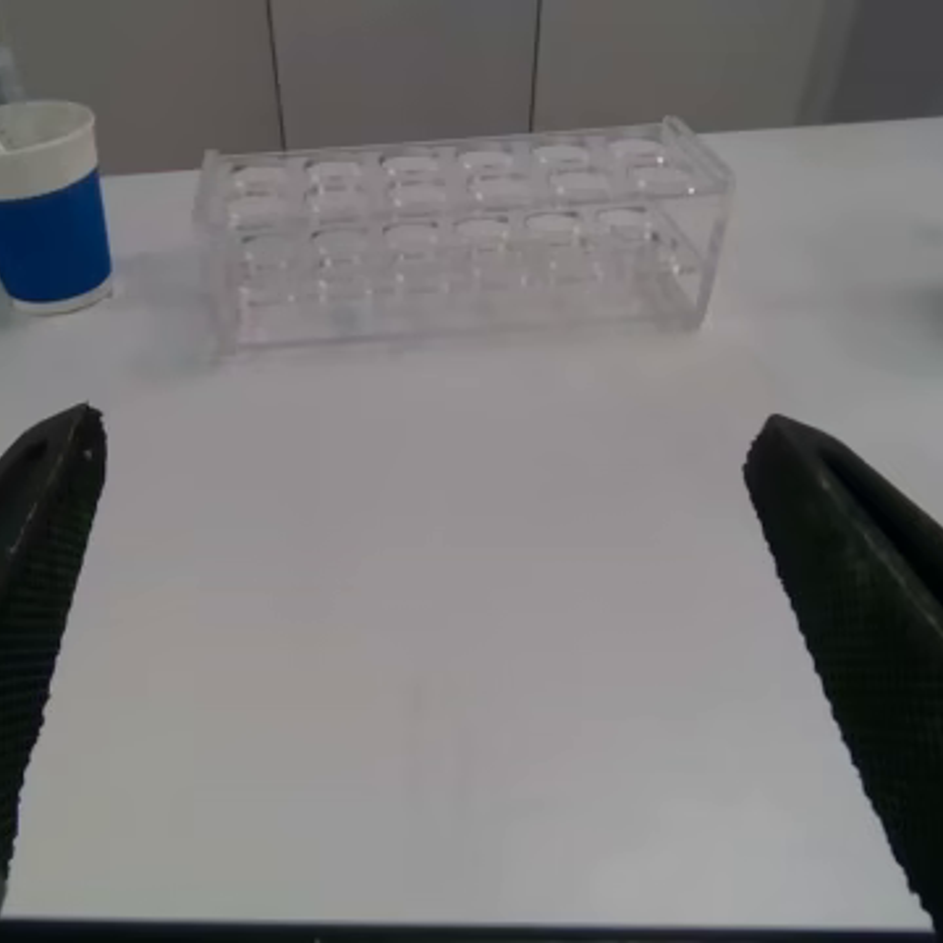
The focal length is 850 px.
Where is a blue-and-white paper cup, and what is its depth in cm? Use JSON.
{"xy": [27, 187], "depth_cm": 40.5}
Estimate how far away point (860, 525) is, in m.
0.09
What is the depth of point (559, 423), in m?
0.36
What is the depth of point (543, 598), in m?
0.29
